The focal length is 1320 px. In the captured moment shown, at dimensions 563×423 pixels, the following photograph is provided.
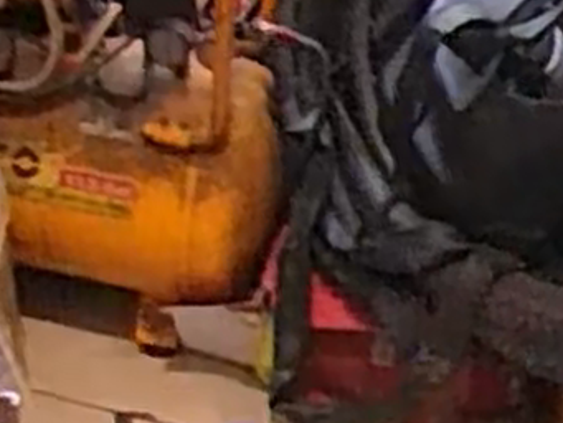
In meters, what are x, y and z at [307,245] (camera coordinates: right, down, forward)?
(0.029, 0.036, 1.423)

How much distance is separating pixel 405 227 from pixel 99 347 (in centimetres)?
45.5

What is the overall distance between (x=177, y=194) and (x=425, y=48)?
326 millimetres

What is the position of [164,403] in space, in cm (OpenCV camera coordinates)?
(-13.6, 22.5, 155.1)

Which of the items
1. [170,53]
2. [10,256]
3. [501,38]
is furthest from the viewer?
[10,256]

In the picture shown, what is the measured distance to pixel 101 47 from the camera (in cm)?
147.8

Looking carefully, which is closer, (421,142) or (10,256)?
(421,142)

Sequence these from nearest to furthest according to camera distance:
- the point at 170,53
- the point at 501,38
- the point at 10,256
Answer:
1. the point at 501,38
2. the point at 170,53
3. the point at 10,256

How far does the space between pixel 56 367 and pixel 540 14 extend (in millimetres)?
722

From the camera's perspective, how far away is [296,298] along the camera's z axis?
1.447 m

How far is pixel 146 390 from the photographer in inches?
61.78

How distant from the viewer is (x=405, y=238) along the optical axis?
1330 millimetres

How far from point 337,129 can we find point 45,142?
1.033 feet

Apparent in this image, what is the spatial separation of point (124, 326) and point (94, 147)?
0.812ft

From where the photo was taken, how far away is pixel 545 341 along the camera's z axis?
126.4 centimetres

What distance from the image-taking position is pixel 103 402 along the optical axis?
1.563 m

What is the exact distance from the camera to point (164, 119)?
1.389 m

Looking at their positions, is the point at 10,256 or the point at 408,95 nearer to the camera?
the point at 408,95

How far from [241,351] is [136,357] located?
143 mm

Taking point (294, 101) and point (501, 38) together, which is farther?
point (294, 101)

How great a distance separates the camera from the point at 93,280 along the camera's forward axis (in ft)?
5.005

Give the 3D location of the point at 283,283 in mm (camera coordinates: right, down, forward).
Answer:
(2, 78, 1445)

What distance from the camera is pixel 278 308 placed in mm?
1461
